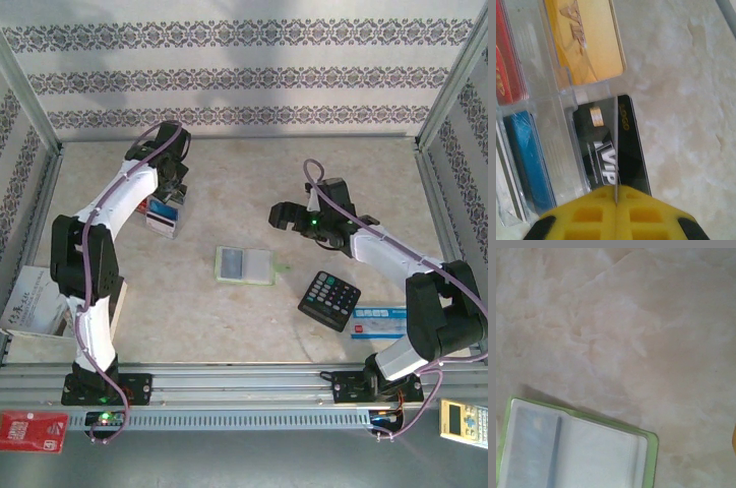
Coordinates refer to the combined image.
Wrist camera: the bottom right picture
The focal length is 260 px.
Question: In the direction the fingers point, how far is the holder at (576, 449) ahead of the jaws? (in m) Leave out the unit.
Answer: 0.085

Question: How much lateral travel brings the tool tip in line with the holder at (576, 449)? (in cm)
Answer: left 2.5

